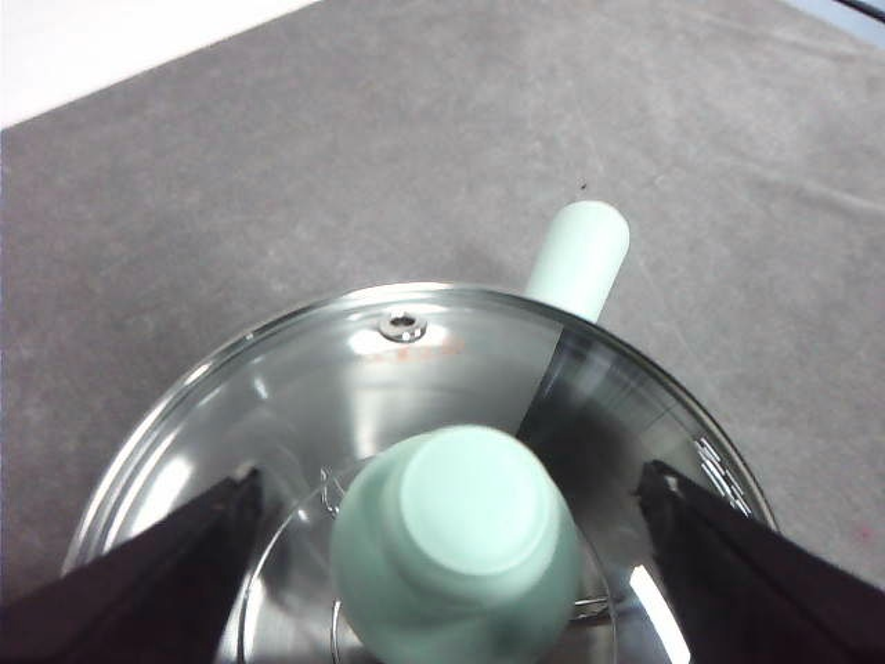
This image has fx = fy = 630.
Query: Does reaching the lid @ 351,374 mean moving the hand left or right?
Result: Left
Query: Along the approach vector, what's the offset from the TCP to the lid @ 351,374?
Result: Approximately 55 mm
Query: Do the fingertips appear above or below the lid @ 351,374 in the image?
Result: Below
